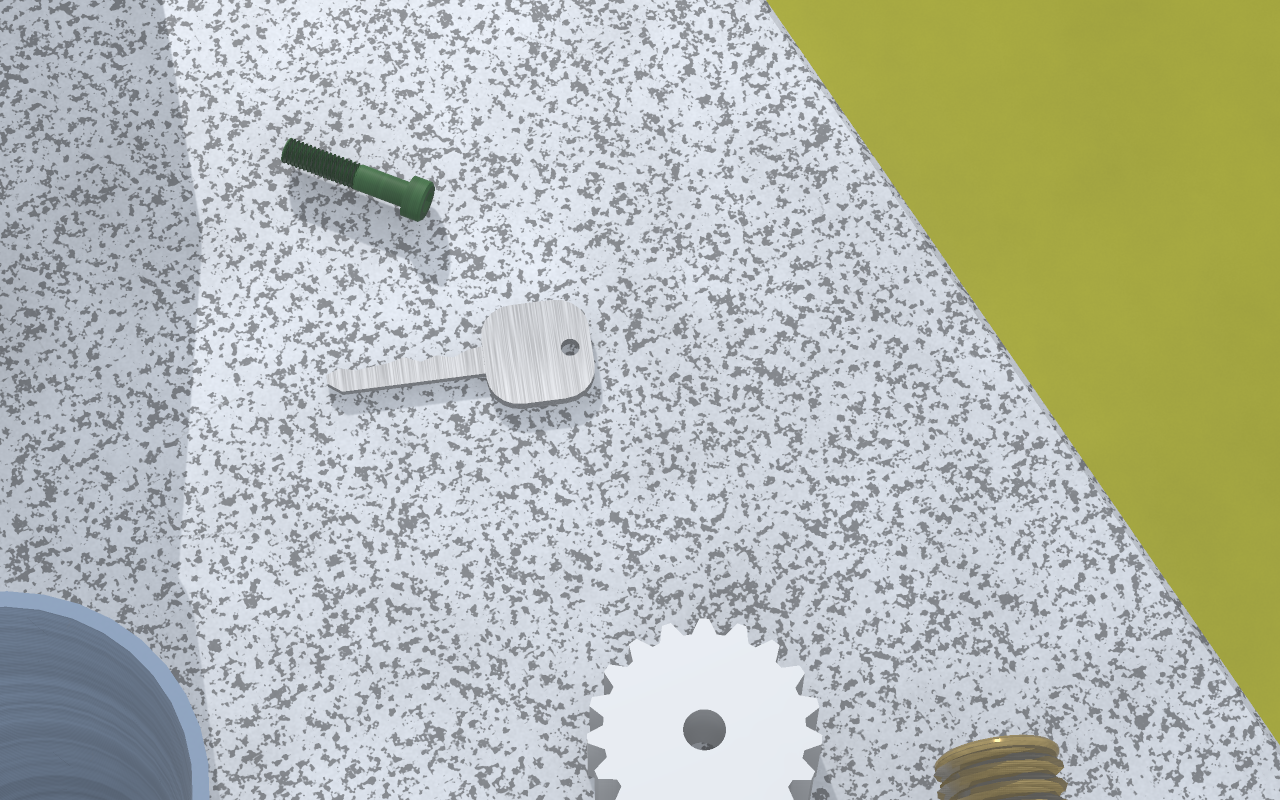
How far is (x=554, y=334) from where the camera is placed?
2.591ft

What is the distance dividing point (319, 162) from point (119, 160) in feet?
0.148

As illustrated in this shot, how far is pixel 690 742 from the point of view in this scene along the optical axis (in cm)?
75.5

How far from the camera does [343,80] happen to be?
817 mm

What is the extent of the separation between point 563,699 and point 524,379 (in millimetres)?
71

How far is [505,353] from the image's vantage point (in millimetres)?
788

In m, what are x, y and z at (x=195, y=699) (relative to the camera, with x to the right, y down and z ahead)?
(-0.092, 0.062, 0.760)

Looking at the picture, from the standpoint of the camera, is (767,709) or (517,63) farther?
(517,63)

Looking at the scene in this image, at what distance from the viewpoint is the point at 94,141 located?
2.658ft

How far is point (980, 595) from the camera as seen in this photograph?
770 millimetres

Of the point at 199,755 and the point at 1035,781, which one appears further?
the point at 1035,781

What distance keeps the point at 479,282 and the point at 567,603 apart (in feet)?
0.250

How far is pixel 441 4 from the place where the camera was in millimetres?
824

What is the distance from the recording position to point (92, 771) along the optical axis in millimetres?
729

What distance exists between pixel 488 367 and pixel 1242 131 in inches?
31.99

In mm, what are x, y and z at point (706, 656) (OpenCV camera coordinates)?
(13, 52, 741)
